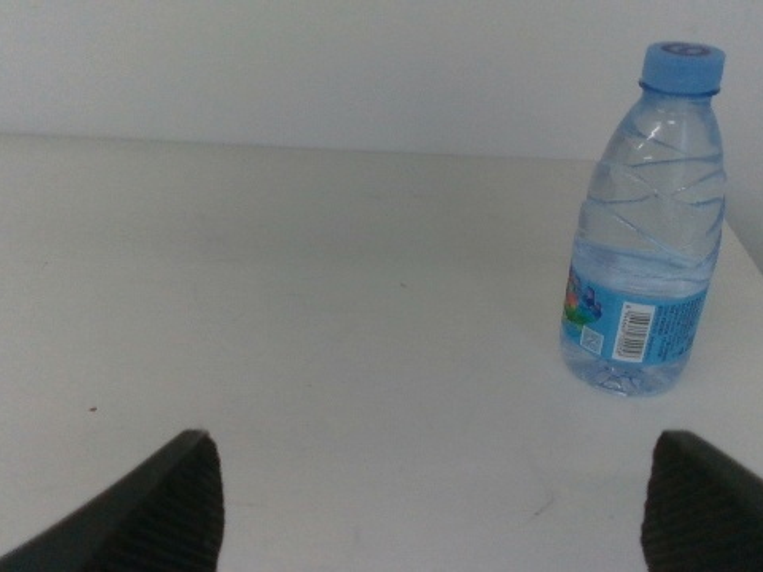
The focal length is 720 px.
Would the left arm have the shorter reach to the blue cap at (681, 72), if arms stood at the photo's left and right edges? Answer: no
If the photo is revealed on screen with an upward wipe, which of the blue cap at (681, 72) or the bottle at (652, 208) shows up first? Answer: the bottle
Someone mistakenly called the smaller of these two the bigger one. Which did they call bigger, the bottle at (652, 208) or the blue cap at (681, 72)? Answer: the blue cap
Suppose you stand behind the camera facing the same way. Which shoulder, left or right, is the bottle at (652, 208) farther from? Answer: left
If a camera's view just spans the blue cap at (681, 72), would the bottle at (652, 208) at that same distance fit inside it too? Answer: no
